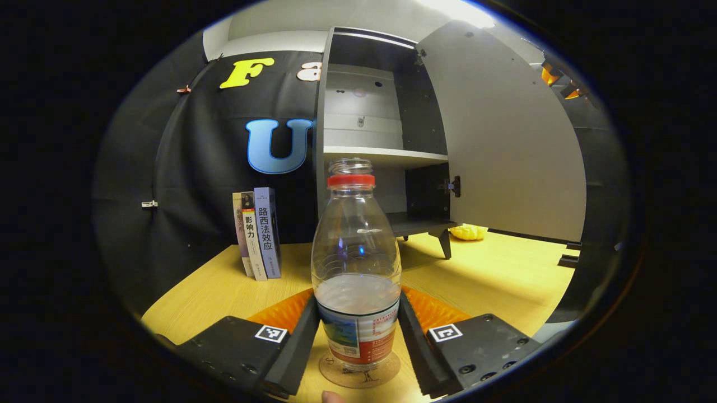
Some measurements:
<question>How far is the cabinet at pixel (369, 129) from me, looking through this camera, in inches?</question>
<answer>25.1 inches.</answer>
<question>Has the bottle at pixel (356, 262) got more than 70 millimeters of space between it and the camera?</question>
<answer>Yep.</answer>
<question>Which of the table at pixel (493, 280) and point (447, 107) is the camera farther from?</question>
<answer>Point (447, 107).</answer>
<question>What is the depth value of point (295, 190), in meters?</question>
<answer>0.739 meters.</answer>
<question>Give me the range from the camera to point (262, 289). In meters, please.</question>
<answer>0.327 meters.</answer>
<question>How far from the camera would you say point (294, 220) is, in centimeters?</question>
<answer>74.5 centimeters.</answer>
